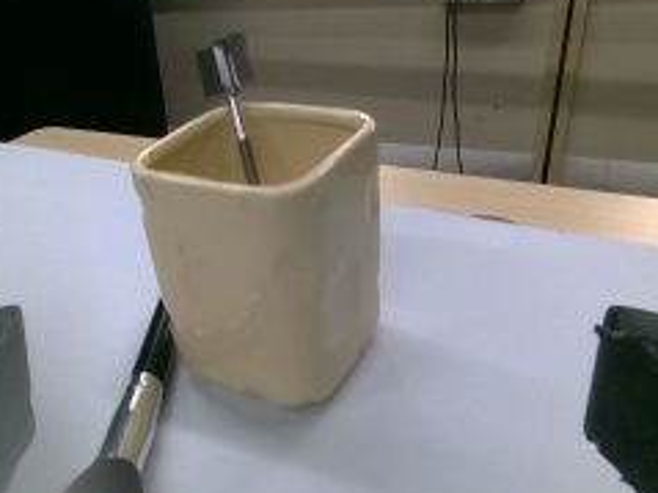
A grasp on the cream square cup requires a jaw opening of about 9.6 cm.
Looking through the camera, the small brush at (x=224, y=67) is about 26.9 cm away.
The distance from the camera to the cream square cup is 21.1 cm.
